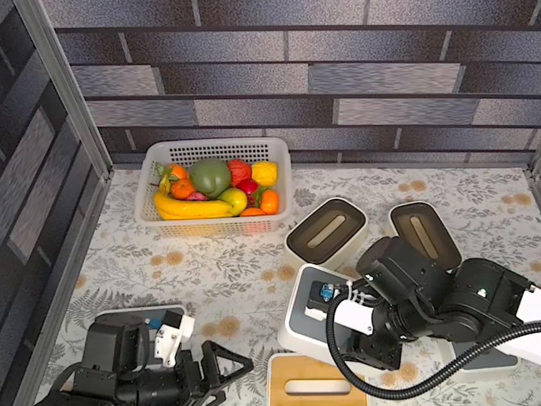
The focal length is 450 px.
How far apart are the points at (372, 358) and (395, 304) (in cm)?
9.4
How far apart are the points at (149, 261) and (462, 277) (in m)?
0.763
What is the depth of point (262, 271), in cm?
102.9
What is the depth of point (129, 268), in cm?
103.5
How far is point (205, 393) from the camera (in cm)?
57.7
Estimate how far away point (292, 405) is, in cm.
78.8
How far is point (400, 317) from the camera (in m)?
0.548
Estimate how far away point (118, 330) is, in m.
0.524
